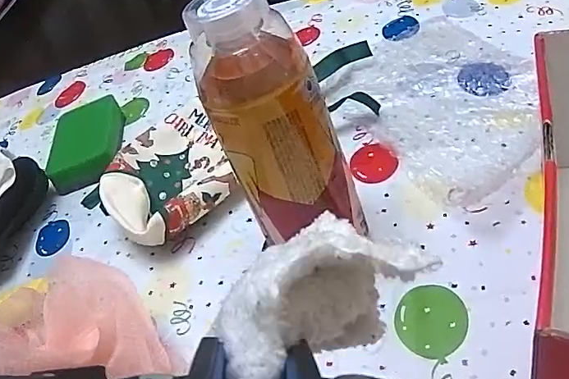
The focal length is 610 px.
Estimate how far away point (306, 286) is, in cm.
14.4
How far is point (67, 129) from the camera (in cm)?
59.4
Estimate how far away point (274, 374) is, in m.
0.132
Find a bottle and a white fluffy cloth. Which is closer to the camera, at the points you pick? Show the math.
Bottle: at (257, 84), depth ≈ 30.1 cm
White fluffy cloth: at (311, 288), depth ≈ 14.5 cm
Depths: 14.5 < 30.1
Answer: white fluffy cloth
